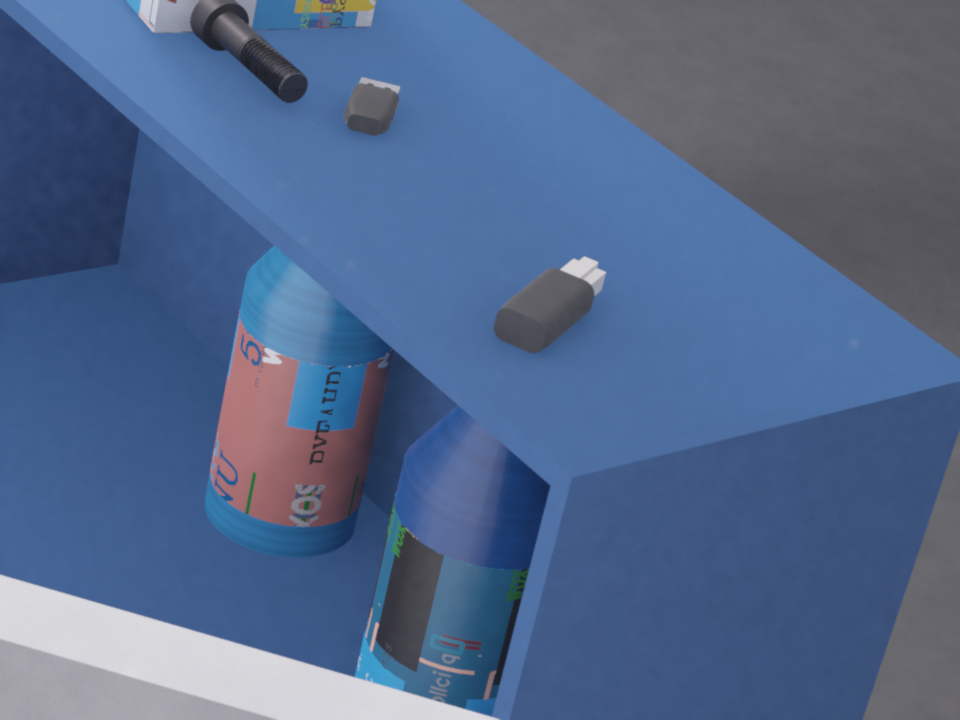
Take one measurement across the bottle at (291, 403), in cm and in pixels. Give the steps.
Physical size ≈ 6.2 cm
Opposite edges: (225, 391), (378, 420)
Size in the image = √((378 − 225)² + (420 − 391)²) = 156 px
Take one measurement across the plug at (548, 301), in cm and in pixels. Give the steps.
Physical size ≈ 1.9 cm
Opposite edges: (532, 281), (570, 326)
Size in the image = √((570 − 532)² + (326 − 281)²) = 59 px
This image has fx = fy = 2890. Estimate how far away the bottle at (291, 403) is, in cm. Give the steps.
Depth = focal length × physical size / size in the image = 2890 × 6.2 / 156 = 114.9 cm
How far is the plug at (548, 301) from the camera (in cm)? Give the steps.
Depth = focal length × physical size / size in the image = 2890 × 1.9 / 59 = 93.1 cm
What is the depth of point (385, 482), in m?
1.19
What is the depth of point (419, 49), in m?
1.06
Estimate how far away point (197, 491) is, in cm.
118.3
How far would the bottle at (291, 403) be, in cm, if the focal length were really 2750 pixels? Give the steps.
Depth = focal length × physical size / size in the image = 2750 × 6.2 / 156 = 109.3 cm
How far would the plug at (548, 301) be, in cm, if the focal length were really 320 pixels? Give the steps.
Depth = focal length × physical size / size in the image = 320 × 1.9 / 59 = 10.3 cm
